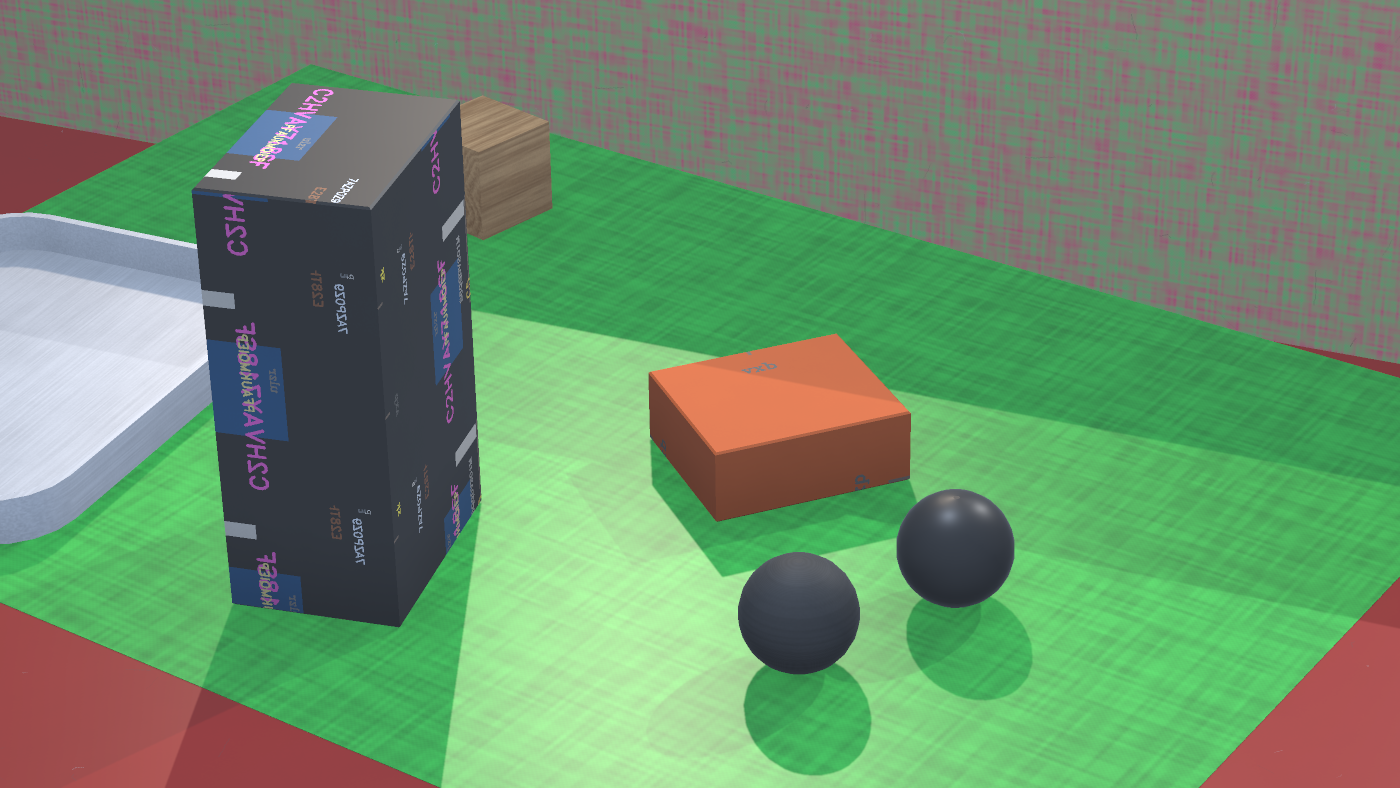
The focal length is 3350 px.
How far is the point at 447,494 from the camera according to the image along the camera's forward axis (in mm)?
1243

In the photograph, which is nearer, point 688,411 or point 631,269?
point 688,411

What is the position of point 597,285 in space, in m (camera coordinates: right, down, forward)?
(-0.044, -0.047, 1.441)

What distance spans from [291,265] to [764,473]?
217mm

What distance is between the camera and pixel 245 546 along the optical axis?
1.21m

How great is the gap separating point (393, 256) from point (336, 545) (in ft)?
0.37

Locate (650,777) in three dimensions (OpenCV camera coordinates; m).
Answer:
(-0.017, 0.129, 1.126)

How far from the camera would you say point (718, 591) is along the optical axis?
122.7 centimetres

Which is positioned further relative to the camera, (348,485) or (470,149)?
(470,149)

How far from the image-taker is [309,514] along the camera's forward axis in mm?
1194

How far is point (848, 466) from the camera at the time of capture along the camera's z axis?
128.0 cm

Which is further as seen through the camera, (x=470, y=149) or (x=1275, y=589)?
(x=470, y=149)

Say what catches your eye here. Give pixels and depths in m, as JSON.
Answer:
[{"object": "ball", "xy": [955, 548], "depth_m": 1.188}]

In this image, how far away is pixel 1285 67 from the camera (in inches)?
66.54

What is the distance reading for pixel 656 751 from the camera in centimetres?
113.9

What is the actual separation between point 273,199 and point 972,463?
1.039 ft

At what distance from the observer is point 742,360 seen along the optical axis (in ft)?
4.32

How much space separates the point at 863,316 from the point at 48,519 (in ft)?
1.17
